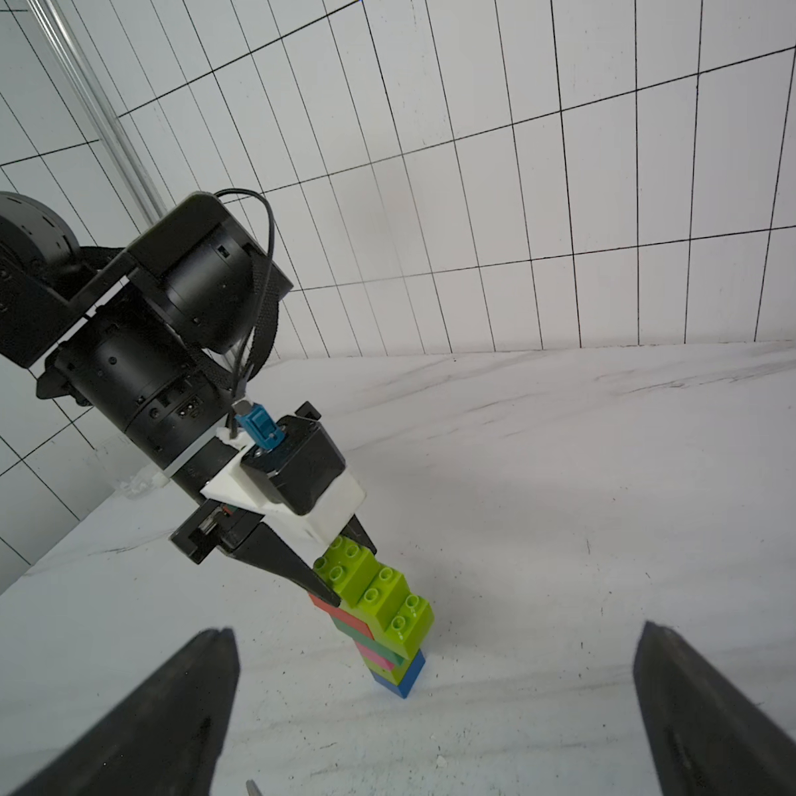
the green toy block at (346, 565) along-axis distance ahead of gripper: 15.5cm
